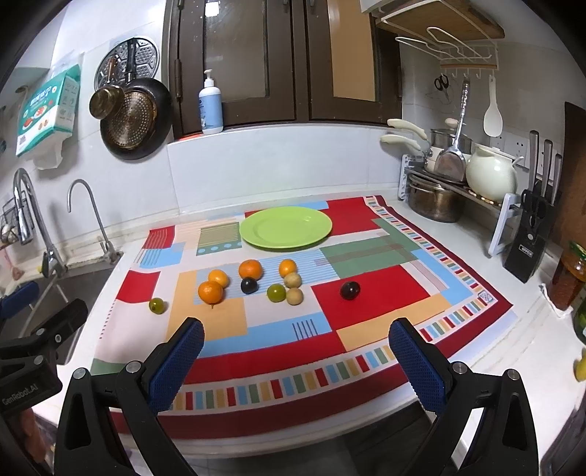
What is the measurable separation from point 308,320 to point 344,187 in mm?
484

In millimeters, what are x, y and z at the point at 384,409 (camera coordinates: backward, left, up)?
(-185, -94, -169)

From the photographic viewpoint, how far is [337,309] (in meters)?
0.321

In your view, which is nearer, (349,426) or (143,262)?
(349,426)

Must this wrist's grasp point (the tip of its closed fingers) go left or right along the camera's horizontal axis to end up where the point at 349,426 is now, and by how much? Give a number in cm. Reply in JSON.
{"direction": "right", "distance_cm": 5.2}

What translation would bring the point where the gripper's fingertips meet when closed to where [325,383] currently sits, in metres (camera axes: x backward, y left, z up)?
(-0.093, -0.032, -0.112)

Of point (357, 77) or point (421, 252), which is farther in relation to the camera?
point (357, 77)

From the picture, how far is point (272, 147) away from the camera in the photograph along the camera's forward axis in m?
0.552

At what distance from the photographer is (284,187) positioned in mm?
620

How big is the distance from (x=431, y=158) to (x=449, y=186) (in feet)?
0.379

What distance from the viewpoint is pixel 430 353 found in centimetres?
7.1

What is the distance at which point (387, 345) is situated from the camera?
259mm

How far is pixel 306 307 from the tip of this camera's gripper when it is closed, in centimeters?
20.4

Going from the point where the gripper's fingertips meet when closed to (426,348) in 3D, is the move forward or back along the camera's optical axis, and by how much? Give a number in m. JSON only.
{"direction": "back", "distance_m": 0.055}

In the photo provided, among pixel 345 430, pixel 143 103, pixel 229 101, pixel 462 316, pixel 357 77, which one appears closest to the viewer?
pixel 345 430

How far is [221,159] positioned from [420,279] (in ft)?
1.767

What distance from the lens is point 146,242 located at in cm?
49.8

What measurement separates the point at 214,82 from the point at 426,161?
662 millimetres

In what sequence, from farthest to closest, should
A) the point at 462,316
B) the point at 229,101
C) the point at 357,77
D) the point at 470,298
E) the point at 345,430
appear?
the point at 357,77
the point at 229,101
the point at 470,298
the point at 462,316
the point at 345,430

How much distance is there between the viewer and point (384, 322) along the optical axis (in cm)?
29.3

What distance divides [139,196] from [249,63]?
493 millimetres

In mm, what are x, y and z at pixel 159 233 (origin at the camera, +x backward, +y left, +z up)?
(-539, 379, 51)

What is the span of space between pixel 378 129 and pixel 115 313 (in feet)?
2.665

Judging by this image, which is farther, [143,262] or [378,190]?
[378,190]

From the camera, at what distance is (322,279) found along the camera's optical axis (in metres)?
0.381

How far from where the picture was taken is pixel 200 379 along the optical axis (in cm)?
22.3

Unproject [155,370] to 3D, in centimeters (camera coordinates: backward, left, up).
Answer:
(-6.2, 5.1, -4.3)
